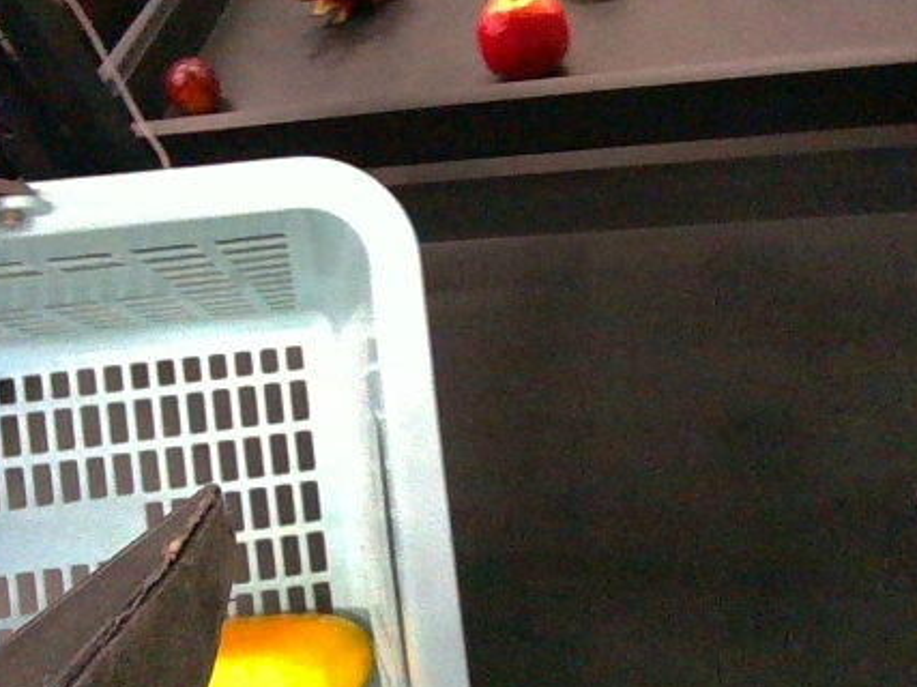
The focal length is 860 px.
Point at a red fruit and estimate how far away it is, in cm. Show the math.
Location: (525, 31)
Edge pixels: (477, 31), (568, 31)
Size in pixels = 568 − 477 = 91 px
Physical size ≈ 9.0 cm
Distance = focal length × physical size ÷ size in pixels = 860 × 9.0 ÷ 91 = 85.1 cm
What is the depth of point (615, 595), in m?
0.52
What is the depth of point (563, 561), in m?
0.54
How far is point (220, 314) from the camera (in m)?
0.43
